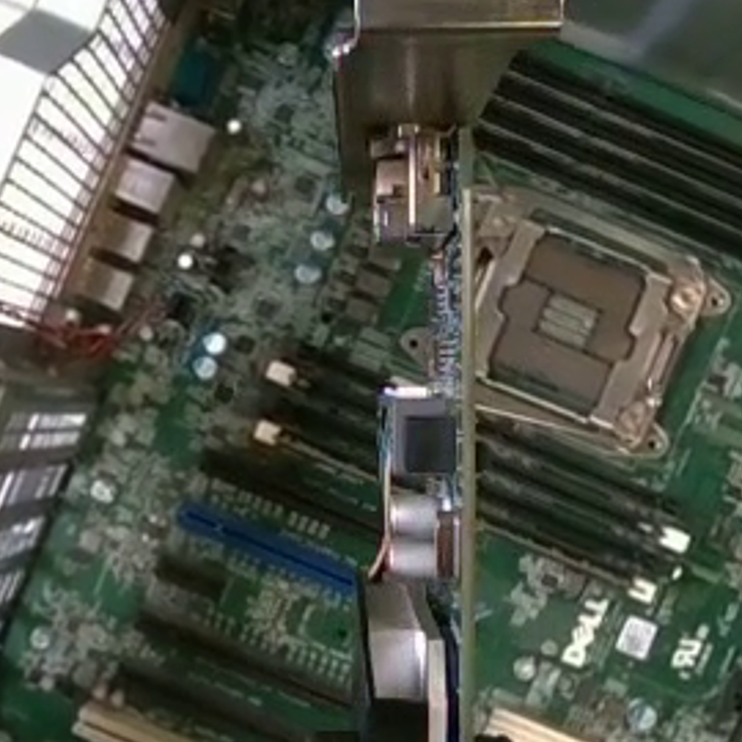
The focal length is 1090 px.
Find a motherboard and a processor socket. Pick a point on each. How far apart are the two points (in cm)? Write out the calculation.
Motherboard: pixel (732, 328), depth ≈ 38.5 cm
Processor socket: pixel (586, 306), depth ≈ 38.4 cm
Gap in the image plane ≈ 5.3 cm
Depth gap = 38.5 − 38.4 = 0.1 cm
Distance = √(gap in the image plane² + depth gap²) = √(5.3² + 0.1²) = 5.3 cm
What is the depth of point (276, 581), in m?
0.39
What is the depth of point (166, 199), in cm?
36.5
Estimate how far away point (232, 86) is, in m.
0.39
